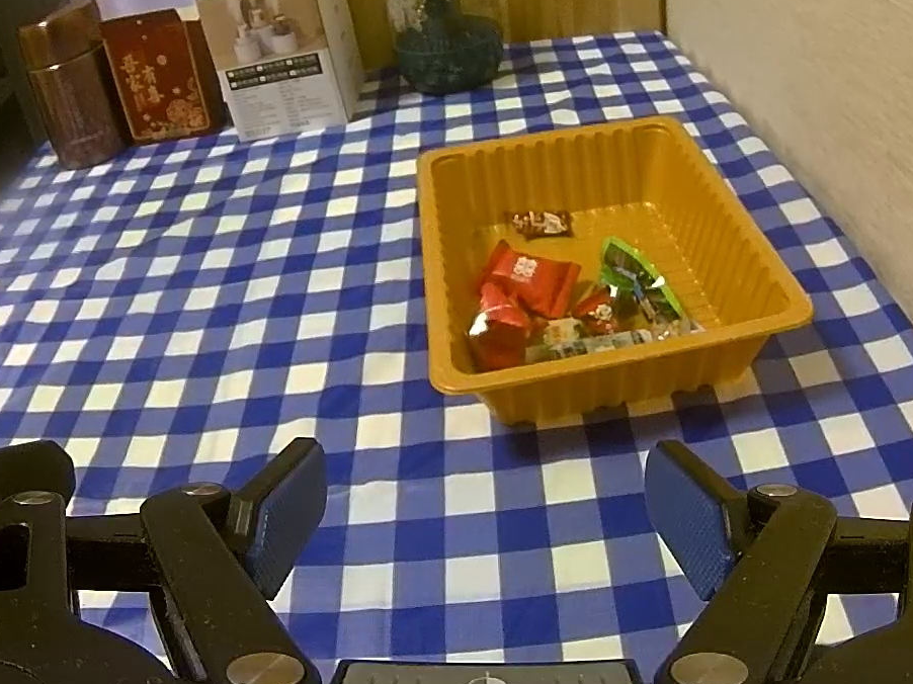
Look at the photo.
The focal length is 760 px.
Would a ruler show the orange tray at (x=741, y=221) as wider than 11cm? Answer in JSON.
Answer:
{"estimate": true}
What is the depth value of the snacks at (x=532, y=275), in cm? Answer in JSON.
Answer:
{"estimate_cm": 52.0}
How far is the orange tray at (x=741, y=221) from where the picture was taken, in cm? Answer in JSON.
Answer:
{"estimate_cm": 47.3}
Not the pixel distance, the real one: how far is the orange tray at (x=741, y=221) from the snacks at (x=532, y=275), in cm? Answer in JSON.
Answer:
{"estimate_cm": 14.6}
